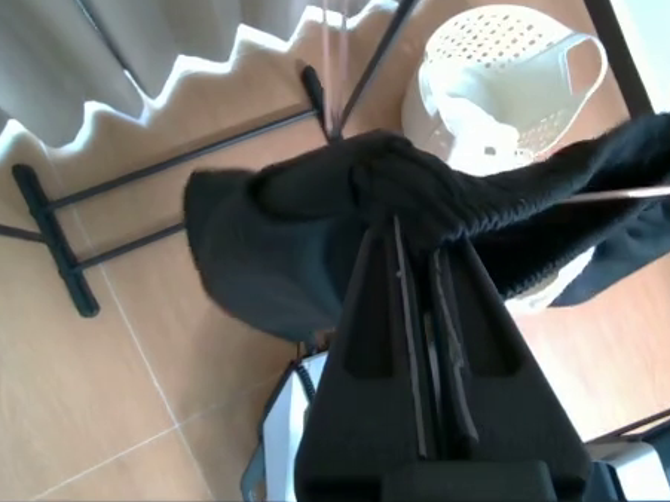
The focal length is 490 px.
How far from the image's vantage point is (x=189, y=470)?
1221mm

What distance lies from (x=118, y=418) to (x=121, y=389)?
0.221 ft

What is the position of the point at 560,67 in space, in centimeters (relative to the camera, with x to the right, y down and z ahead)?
(58.0, -47.3, 118.7)

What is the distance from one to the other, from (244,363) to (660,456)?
3.304ft

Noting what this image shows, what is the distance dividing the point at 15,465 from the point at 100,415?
0.205 metres

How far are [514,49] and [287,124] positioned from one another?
640 mm

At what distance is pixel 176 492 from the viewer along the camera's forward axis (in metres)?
1.214

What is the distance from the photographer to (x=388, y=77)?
134.2cm

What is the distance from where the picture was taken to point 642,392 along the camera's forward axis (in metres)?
1.395

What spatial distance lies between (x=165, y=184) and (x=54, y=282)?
1.193 ft

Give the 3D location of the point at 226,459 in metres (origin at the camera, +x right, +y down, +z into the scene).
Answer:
(-0.269, 0.525, 1.233)

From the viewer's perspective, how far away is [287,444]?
114.3 cm

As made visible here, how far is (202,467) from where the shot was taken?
122.5 cm

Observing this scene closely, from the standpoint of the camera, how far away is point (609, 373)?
139.2 cm

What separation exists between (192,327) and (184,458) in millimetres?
322

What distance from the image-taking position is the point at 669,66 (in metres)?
1.477

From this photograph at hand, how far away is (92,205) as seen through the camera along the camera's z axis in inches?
49.86

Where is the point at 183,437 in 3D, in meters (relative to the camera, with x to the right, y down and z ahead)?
(-0.374, 0.465, 1.231)
